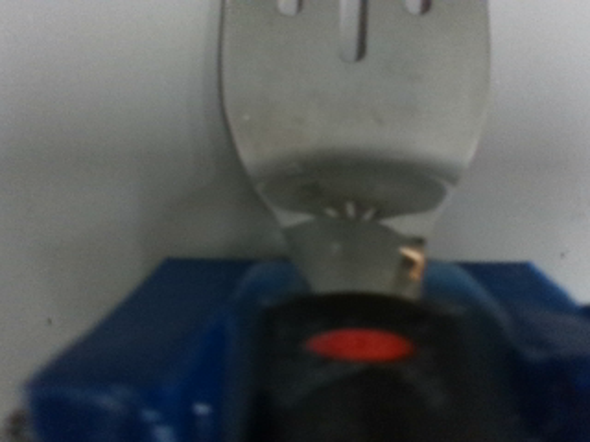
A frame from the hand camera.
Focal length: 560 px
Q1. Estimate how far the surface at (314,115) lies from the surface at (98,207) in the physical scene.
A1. 0.038 metres

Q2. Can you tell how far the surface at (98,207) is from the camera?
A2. Maybe 0.091 metres.

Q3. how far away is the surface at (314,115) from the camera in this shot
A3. The surface at (314,115) sits about 0.089 metres away.

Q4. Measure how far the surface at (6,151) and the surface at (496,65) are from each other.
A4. About 0.081 metres, straight-line.

